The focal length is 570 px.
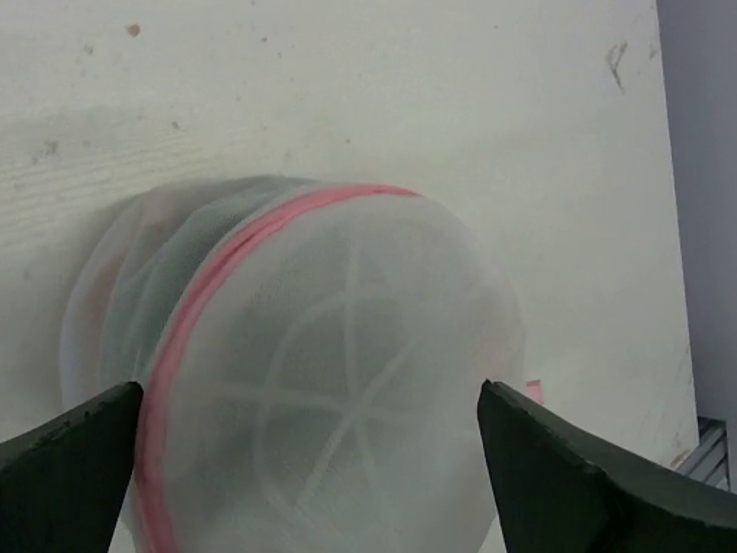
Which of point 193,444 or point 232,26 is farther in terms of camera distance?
point 232,26

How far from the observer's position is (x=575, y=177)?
1.645 feet

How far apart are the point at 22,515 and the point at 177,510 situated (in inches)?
2.25

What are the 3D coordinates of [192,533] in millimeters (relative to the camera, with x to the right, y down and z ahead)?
(-45, 65, 140)

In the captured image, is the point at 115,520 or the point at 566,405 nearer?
the point at 115,520

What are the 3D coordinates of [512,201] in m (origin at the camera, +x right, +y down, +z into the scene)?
(0.113, -0.059, 0.449)

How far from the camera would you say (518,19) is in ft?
1.472

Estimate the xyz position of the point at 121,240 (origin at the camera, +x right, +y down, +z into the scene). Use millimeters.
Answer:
(-119, -17, 266)

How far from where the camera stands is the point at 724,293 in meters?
0.660

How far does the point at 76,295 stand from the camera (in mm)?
254

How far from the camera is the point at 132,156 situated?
270mm

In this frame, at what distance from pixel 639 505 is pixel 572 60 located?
1.619 ft

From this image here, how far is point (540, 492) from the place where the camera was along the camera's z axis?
10.4 centimetres

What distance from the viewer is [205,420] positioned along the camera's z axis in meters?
0.142

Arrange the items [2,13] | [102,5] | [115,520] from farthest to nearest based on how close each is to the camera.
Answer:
[102,5], [2,13], [115,520]

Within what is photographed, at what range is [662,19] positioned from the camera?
0.627 m

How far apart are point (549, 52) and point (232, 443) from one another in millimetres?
439

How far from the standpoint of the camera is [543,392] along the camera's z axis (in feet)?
1.573

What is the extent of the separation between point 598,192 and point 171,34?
1.296 ft

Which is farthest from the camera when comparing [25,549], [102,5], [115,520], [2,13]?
[102,5]

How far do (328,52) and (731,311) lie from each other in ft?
1.886

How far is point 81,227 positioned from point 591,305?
1.413ft

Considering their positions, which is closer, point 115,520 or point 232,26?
point 115,520
